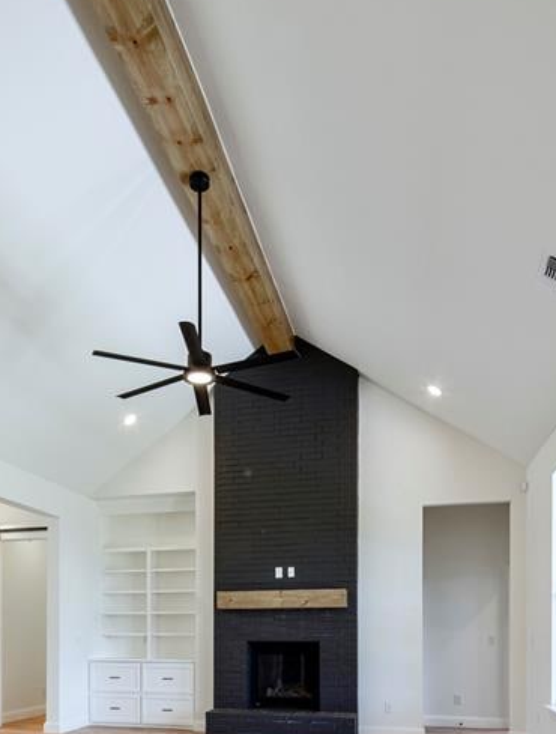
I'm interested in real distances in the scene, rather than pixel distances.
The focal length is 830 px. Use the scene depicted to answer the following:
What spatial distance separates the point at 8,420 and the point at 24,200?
278 centimetres

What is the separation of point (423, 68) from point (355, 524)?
5680 millimetres

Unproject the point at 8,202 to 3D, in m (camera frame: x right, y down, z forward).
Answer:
(-1.60, -0.97, 4.85)

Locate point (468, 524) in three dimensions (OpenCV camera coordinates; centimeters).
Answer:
(207, 172, 910)

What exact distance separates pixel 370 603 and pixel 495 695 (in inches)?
72.0

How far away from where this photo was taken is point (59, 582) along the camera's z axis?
8560mm

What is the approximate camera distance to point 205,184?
17.2 feet

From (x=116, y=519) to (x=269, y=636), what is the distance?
8.27 feet

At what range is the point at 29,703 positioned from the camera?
9.69 m

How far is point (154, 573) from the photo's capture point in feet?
30.2

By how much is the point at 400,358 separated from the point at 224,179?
2.47 m

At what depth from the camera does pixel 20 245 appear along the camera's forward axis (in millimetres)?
5247

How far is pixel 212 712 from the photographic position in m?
7.91

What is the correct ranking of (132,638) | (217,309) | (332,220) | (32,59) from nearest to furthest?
(32,59) < (332,220) < (217,309) < (132,638)

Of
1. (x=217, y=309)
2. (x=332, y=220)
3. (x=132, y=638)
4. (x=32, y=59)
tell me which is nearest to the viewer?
(x=32, y=59)

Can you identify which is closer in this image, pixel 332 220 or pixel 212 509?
pixel 332 220

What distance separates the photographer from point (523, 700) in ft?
25.4

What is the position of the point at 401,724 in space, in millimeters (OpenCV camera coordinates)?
(1191, 3436, 7940)

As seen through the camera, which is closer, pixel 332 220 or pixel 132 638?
pixel 332 220

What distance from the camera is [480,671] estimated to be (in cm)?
878

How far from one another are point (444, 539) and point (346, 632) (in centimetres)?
176

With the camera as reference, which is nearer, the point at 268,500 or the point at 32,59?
the point at 32,59

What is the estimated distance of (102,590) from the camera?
933 cm
